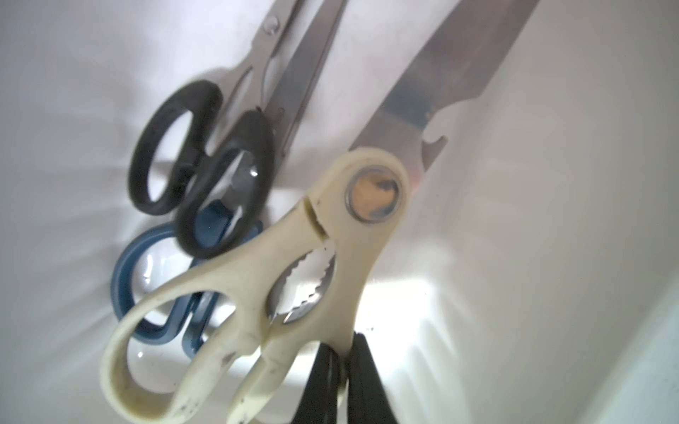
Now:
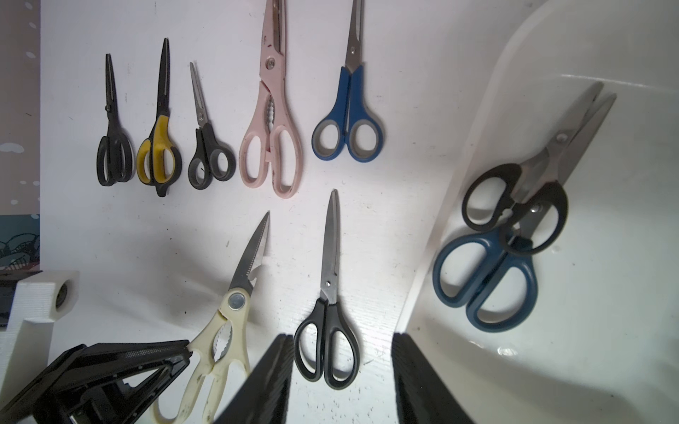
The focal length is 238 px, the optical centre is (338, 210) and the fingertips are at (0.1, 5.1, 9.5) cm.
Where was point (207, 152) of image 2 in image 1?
out of view
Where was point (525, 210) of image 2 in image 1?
[220, 168]
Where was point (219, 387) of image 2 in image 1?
out of view
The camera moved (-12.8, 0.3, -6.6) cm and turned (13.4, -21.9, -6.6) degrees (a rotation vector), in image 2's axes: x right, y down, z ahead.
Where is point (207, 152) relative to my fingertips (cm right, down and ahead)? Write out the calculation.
In image 1: out of view, so can't triangulate
Estimated depth ≈ 26.6 cm
Right of the camera ≈ -14.7 cm
Down from the camera ≈ -6.0 cm
Offset = (right, down, depth) − fingertips = (-14.7, -6.0, 26.6) − (0.1, 5.1, 9.5) = (-14.8, -11.1, 17.1) cm
Is that point where the fingertips would close? no
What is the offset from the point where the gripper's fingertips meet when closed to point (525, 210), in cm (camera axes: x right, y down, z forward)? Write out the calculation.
In image 1: (220, 168)
Lens distortion: small
With the camera's turn undone = (220, 168) rotated by (-13.4, 21.9, 6.6) degrees = (322, 219)
Parallax in x = 322 − 525 = -203 px
Pixels from centre = 322 − 338 = -16 px
Depth = (focal length × move right − pixels from centre × move ahead) / parallax = (238 × (-12.8) − (-16) × (-6.6)) / (-203) = (-3046.4 − 105.6) / (-203) = -3152 / (-203) = 15.5 cm
Right of the camera = (x − centre x) × depth / focal length = (525 − 338) × 15.5 / 238 = 12.2 cm
Down from the camera = (y − centre y) × depth / focal length = (210 − 210) × 15.5 / 238 = 0.0 cm
Offset = (right, down, depth) − fingertips = (12.2, 0.0, 15.5) − (0.1, 5.1, 9.5) = (12.1, -5.1, 6.0) cm
Is that point where the fingertips would close? no
